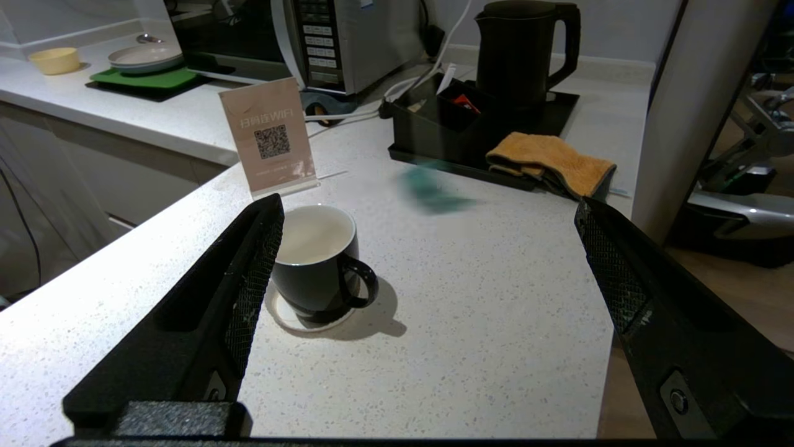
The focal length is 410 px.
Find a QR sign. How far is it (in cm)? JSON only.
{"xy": [271, 137], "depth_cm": 55.9}
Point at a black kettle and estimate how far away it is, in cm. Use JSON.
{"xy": [517, 22], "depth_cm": 61.6}
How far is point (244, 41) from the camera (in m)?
0.851
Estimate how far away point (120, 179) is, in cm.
105.3
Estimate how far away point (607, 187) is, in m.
0.562
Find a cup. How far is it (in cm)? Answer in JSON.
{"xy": [318, 269], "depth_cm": 35.4}
